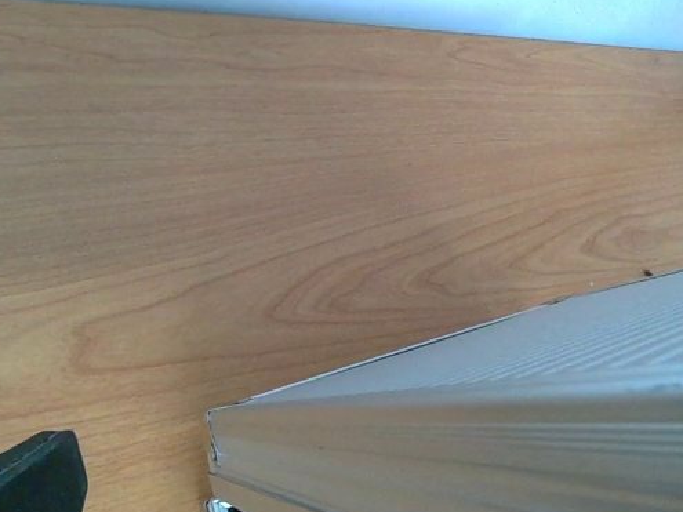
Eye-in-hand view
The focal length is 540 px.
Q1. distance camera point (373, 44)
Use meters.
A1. 0.383 m.

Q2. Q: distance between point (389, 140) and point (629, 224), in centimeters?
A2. 20.9 cm.

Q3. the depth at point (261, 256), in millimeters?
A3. 282 mm.

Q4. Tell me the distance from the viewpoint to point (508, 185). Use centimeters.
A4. 38.1 cm.

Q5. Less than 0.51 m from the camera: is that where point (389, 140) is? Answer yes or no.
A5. Yes.

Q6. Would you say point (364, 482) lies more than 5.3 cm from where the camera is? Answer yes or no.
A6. Yes.

